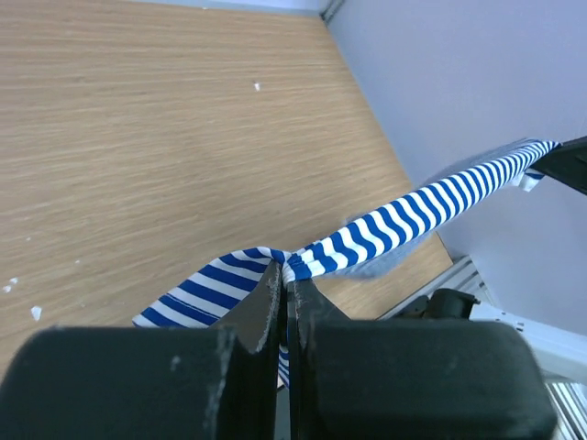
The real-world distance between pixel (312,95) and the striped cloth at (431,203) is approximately 66.5 cm.
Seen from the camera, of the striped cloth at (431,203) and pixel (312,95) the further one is pixel (312,95).
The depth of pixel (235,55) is 71.0 cm.
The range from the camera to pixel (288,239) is 62.0 cm.
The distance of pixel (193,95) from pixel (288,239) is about 30.1 cm.
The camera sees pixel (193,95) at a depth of 62.5 cm.
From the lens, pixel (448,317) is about 54.9 cm away.
